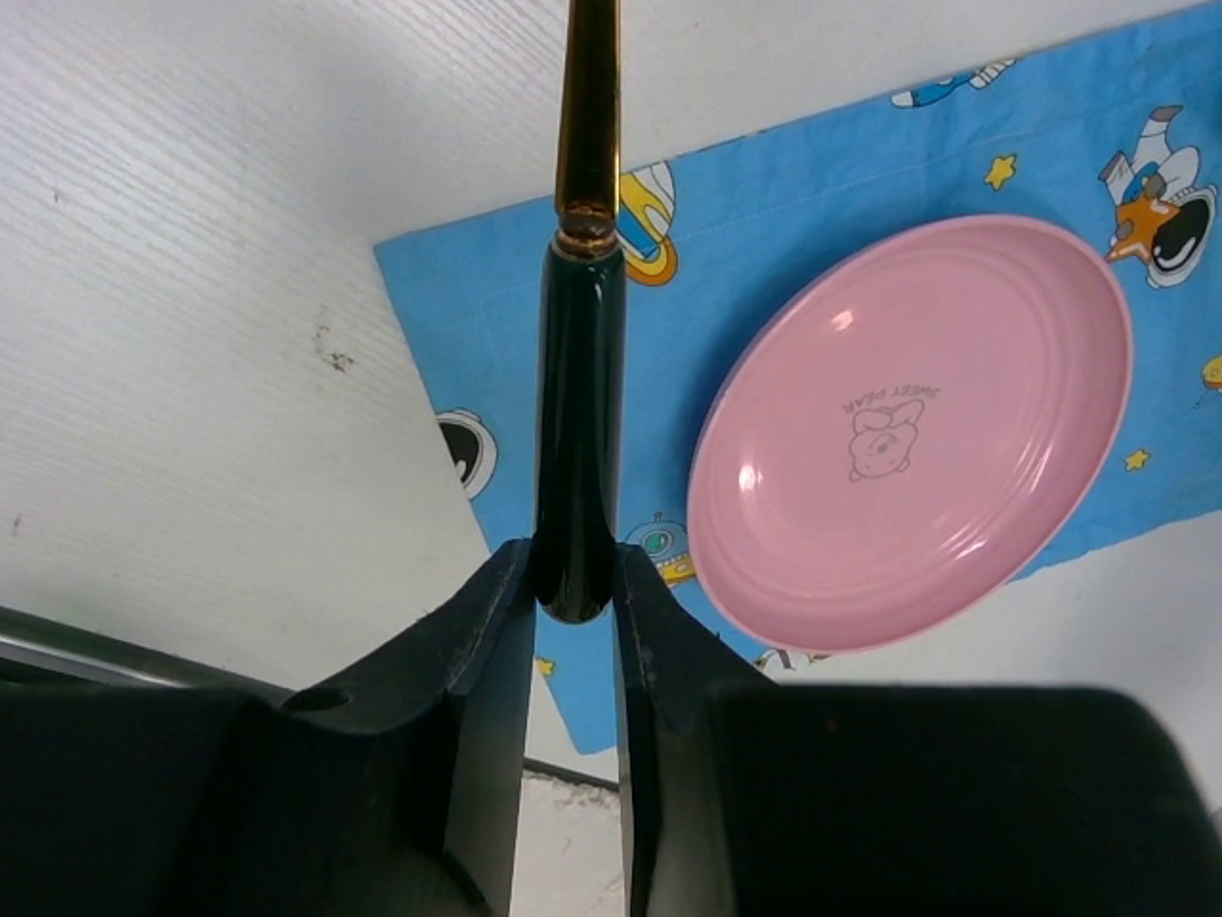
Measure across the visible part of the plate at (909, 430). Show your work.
Physical size ≈ 19.9 cm
Opposite edges: (726, 615), (1090, 250)
Apparent size = sqrt((1090 - 726)^2 + (615 - 250)^2) = 515 px
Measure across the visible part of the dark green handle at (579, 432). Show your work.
Physical size ≈ 1.3 cm
Opposite edges: (536, 431), (618, 434)
Apparent size = sqrt((618 - 536)^2 + (434 - 431)^2) = 82 px
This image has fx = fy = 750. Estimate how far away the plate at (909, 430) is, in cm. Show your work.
Distance = focal length * physical size / apparent size = 750 * 19.9 / 515 = 29.0 cm
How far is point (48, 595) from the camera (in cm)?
25.4
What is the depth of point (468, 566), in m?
0.296
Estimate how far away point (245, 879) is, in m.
0.035
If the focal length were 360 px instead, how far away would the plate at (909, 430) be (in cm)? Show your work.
Distance = focal length * physical size / apparent size = 360 * 19.9 / 515 = 13.9 cm
